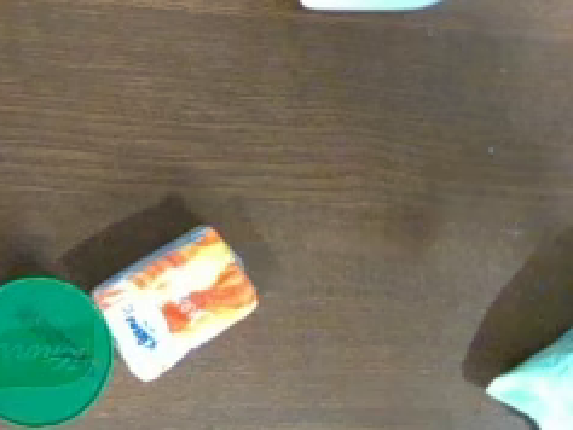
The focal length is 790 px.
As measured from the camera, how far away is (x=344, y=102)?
0.477 m

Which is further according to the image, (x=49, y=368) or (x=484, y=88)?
(x=484, y=88)

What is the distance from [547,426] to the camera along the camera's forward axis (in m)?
0.478

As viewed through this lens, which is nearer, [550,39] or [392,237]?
[392,237]

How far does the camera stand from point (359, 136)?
47.8cm

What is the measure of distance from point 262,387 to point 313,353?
0.116 ft

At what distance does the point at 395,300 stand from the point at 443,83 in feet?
0.435

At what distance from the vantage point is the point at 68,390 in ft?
1.067

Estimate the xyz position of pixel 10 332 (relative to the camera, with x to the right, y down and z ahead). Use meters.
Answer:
(-0.116, 0.050, 0.318)

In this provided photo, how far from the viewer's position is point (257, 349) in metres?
0.443

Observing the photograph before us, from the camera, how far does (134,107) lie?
43.3 centimetres

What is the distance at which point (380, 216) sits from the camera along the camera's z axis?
1.565 feet

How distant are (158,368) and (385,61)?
0.225 metres

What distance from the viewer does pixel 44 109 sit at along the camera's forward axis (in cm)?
41.5

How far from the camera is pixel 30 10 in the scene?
418 millimetres

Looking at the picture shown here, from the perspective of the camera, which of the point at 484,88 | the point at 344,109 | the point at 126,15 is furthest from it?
the point at 484,88

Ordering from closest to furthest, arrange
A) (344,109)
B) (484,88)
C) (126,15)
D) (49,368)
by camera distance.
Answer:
1. (49,368)
2. (126,15)
3. (344,109)
4. (484,88)

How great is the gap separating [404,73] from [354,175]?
6.9 centimetres

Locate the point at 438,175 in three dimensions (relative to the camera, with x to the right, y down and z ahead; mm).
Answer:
(86, -22, 493)

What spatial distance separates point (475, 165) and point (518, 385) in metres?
0.130

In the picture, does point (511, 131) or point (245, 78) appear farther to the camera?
point (511, 131)

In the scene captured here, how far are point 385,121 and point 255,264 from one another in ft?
0.379

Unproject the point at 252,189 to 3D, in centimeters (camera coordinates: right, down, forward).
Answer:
(-2.0, -1.4, 45.2)
